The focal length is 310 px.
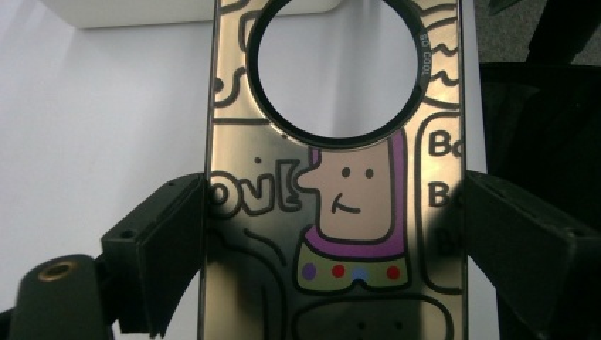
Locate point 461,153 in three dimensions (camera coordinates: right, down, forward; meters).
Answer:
(0.044, -0.005, 0.084)

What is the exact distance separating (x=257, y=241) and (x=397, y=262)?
0.038 metres

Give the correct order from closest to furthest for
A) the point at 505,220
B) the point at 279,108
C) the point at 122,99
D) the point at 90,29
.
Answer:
the point at 505,220
the point at 279,108
the point at 122,99
the point at 90,29

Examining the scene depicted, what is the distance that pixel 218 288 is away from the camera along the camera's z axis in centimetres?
8.2

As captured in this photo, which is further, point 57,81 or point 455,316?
point 57,81

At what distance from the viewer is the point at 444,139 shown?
8.4 centimetres

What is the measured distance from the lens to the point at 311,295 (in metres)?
0.081

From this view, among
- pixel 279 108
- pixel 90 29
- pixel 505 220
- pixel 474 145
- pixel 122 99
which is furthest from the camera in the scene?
pixel 90 29

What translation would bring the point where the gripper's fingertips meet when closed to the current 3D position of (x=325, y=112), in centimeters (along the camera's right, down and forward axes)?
(0.8, -4.9, 10.8)

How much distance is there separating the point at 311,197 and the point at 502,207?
45mm

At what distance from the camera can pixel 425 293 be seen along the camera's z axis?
0.263 feet

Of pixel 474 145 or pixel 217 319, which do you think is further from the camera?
pixel 474 145

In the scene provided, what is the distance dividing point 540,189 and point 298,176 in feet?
0.803

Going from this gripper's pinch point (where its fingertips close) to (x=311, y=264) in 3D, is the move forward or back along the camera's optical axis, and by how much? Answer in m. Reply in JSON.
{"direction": "back", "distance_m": 0.032}

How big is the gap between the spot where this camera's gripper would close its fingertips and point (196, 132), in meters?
0.155

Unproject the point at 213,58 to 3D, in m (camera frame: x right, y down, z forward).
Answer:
(-0.025, -0.032, 0.089)

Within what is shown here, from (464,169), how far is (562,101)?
0.909 feet

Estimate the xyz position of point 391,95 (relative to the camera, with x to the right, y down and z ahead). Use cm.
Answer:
(6.4, -5.3, 21.8)

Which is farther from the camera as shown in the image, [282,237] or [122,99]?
[122,99]

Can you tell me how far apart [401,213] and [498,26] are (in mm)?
1173

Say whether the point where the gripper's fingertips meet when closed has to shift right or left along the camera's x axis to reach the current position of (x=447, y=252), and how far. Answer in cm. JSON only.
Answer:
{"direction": "right", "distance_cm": 2.9}

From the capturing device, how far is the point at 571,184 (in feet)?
0.707

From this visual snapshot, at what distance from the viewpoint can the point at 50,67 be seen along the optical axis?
28.6cm

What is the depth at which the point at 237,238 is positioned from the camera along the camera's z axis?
3.27 inches

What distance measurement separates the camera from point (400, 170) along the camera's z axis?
84 millimetres

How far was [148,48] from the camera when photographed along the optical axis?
272 mm

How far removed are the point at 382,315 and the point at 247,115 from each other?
0.212 feet
